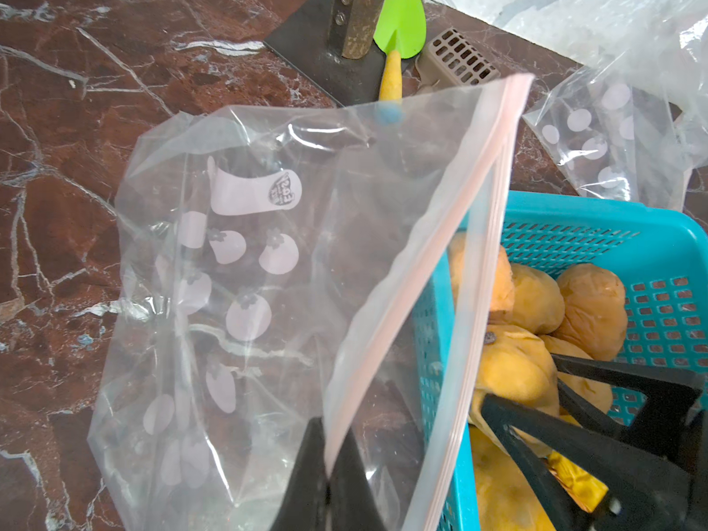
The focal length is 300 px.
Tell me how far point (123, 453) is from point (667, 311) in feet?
1.55

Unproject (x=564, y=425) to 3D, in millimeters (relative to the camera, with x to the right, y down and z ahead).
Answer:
(101, 73, 155)

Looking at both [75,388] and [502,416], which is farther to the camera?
[75,388]

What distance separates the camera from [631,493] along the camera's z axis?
0.13 metres

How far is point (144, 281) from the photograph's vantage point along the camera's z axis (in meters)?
0.24

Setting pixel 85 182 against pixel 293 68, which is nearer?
pixel 85 182

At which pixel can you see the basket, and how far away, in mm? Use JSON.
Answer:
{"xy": [661, 230], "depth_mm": 282}

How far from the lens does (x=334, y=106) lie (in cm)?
33.6

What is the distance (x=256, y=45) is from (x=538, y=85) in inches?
15.04

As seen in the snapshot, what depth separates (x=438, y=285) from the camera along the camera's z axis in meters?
0.20

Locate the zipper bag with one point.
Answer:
(250, 275)

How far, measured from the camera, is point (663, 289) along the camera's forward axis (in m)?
0.30

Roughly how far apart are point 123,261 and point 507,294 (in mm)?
307

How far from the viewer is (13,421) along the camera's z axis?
19.7 centimetres

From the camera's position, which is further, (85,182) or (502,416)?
(85,182)

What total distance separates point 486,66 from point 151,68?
38.5 centimetres

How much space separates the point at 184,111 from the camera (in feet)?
0.94

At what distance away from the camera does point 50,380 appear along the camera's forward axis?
209 millimetres

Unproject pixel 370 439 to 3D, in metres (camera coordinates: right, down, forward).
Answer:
(0.013, 0.138, 0.255)
